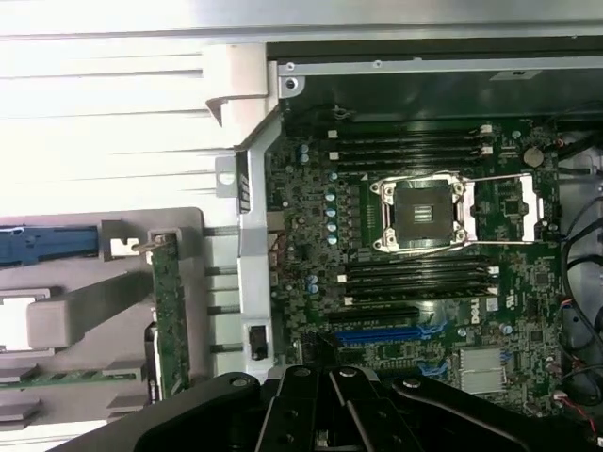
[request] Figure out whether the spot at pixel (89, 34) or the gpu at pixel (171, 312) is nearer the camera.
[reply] The gpu at pixel (171, 312)
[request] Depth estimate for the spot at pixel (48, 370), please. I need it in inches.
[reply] 14.2 in
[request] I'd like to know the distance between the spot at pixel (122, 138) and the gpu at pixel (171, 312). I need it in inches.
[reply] 7.2 in
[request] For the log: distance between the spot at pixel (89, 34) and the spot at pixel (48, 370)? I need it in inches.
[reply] 13.2 in
